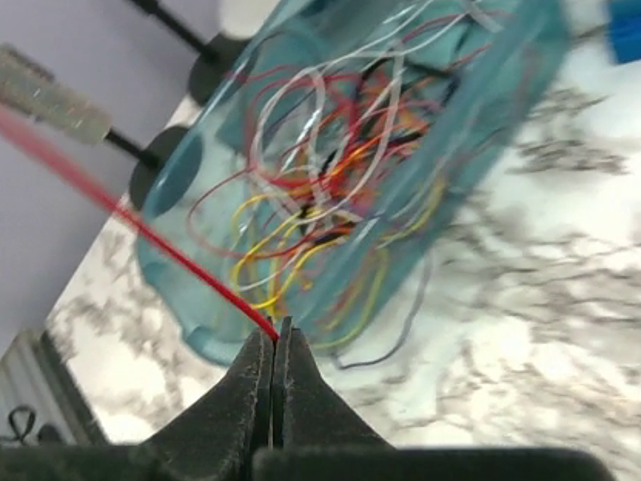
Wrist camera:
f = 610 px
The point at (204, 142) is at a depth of 21 in.
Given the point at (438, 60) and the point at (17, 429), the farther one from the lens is the point at (17, 429).
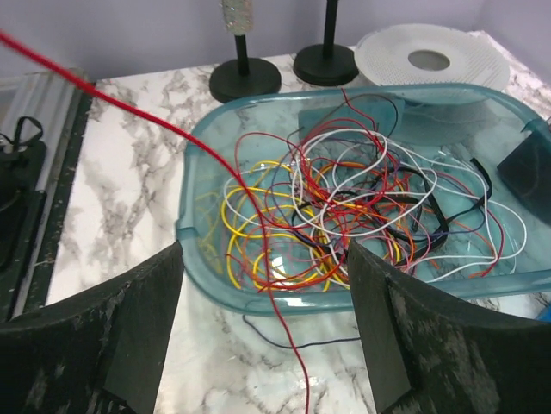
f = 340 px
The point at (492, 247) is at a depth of 13 in.
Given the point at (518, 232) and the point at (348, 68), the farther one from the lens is the point at (348, 68).
